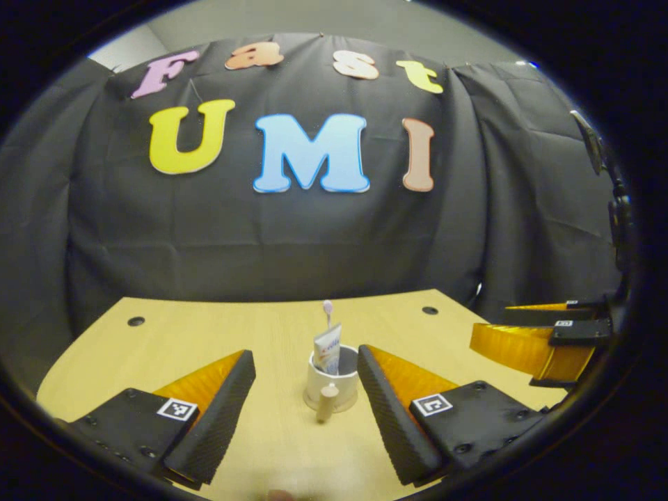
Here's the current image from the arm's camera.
Query: If I drew a straight line from the spot at pixel [418, 225] to the wooden desktop at [179, 348], how long would it be?
A) 264mm B) 471mm C) 840mm D) 148mm
Result: C
Query: If I drew a straight line from the spot at pixel [219, 184] to the spot at pixel [157, 329], how long would it be?
A) 1022mm B) 284mm C) 539mm
Result: C
Query: If I drew a straight line from the round coaster at [348, 403] to the spot at pixel [287, 288], how long would it be?
A) 1108mm B) 543mm
Result: B
Query: If I drew a straight line from the spot at pixel [458, 351] to the spot at pixel [293, 419], how long would it be?
A) 746mm B) 366mm C) 1520mm
Result: B
Query: how much further is the spot at pixel [458, 351] than the round coaster at [348, 403] from the cam
A) 121mm B) 57mm
Result: A
Query: The wooden desktop at [179, 348]: how much farther than the spot at pixel [293, 419]?
A) 212mm B) 113mm C) 60mm
Result: B
Query: How far from the camera would you say the spot at pixel [157, 329] is?
A) 374mm B) 85mm C) 179mm
Result: A
